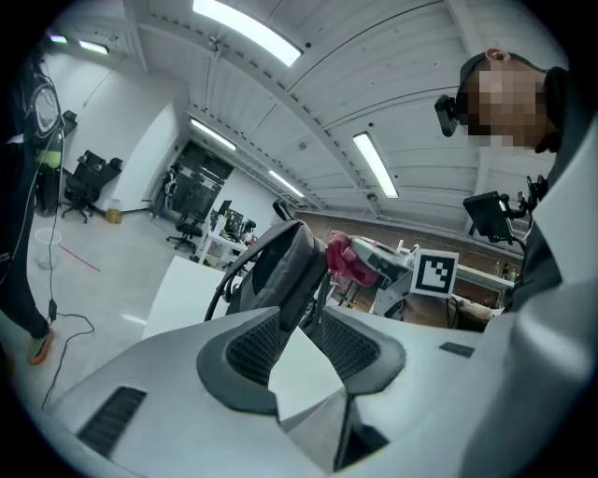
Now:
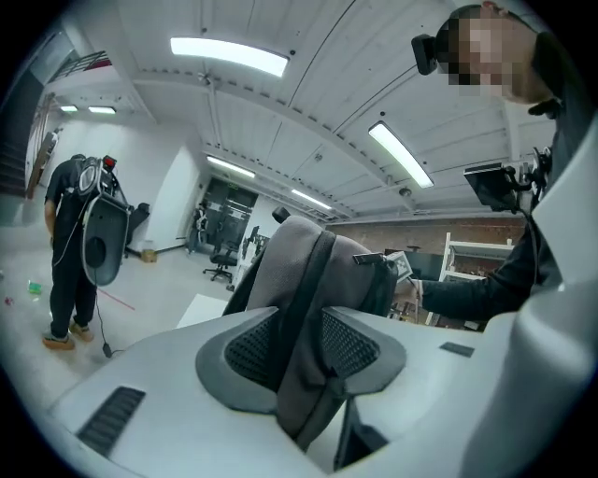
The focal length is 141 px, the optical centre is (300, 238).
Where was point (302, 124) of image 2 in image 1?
[294, 112]
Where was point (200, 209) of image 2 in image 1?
[171, 172]
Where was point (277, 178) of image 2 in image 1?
[258, 156]
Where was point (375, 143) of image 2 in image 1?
[356, 148]
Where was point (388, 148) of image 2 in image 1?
[365, 157]
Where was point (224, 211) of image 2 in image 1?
[195, 178]
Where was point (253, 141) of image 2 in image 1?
[242, 114]
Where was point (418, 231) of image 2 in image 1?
[376, 233]
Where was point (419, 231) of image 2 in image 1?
[377, 233]
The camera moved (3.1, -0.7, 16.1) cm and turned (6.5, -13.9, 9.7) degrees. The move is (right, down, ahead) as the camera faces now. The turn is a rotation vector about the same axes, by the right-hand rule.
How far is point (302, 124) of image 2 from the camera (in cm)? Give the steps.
Match in image 1: (294, 112)
Lens distortion: too large to triangulate
Depth ~ 161.9 cm
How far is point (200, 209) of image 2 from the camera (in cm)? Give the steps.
Match in image 1: (171, 172)
Lens distortion: too large to triangulate
Depth ~ 385.5 cm
